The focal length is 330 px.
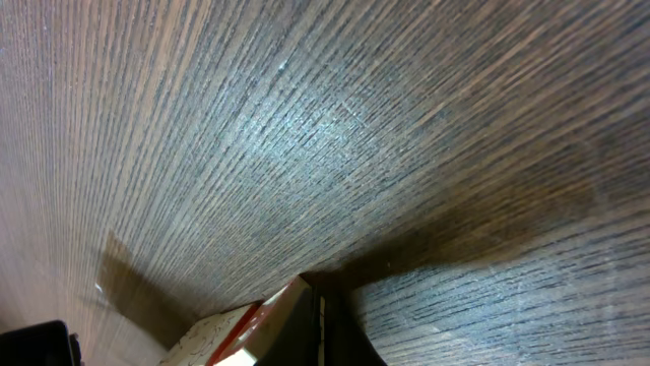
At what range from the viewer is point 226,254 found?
0.401 ft

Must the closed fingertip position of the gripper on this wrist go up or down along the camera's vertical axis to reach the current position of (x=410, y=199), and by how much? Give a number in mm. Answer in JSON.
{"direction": "up", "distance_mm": 31}

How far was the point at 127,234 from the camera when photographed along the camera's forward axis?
15.7 centimetres

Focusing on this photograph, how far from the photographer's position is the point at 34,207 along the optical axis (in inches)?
8.08

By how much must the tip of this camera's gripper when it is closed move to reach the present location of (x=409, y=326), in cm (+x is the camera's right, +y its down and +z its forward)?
(2.5, 0.7, -0.1)

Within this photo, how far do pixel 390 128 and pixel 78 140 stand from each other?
133 millimetres

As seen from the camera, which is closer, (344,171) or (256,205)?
(344,171)

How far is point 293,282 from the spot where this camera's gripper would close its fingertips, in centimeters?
1.6

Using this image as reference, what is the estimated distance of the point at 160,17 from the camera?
8.3cm

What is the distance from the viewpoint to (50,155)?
15.5 centimetres

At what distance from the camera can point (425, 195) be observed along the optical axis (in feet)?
0.236

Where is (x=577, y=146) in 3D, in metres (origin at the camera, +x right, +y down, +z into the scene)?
(0.042, -0.006, 0.054)

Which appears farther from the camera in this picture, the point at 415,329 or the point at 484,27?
the point at 415,329

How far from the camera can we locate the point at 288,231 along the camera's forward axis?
3.90 inches

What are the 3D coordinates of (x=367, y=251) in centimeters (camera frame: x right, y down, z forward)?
(1.2, 1.8, 8.8)

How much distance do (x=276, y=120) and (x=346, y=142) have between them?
0.019 metres

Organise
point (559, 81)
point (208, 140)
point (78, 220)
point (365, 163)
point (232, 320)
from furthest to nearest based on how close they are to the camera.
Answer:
point (78, 220) → point (232, 320) → point (208, 140) → point (365, 163) → point (559, 81)

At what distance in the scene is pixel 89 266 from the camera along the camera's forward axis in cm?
20.9

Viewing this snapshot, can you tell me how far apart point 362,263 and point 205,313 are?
10.2 cm

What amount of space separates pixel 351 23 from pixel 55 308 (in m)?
0.413

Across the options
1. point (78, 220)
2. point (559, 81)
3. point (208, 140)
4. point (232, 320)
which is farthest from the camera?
point (78, 220)

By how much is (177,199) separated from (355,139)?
0.078m

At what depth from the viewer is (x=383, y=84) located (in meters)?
0.065

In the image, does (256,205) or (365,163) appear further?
(256,205)

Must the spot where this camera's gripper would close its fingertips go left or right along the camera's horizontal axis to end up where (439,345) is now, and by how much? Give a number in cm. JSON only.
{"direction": "right", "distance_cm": 3.3}

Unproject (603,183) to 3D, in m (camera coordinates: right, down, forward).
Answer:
(0.047, 0.000, 0.055)
